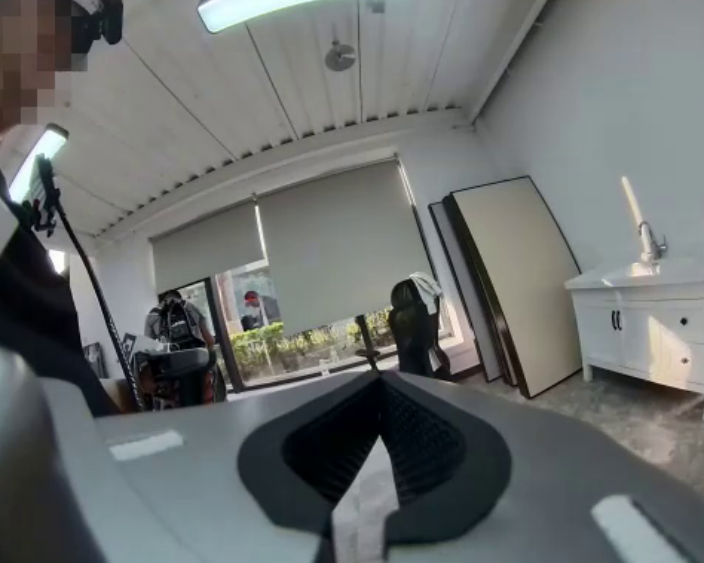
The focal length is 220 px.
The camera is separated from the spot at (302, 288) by 8.2 ft.
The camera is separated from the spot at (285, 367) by 8.5 ft.
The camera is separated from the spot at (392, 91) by 5.8 ft.
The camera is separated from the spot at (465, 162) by 7.2 ft.
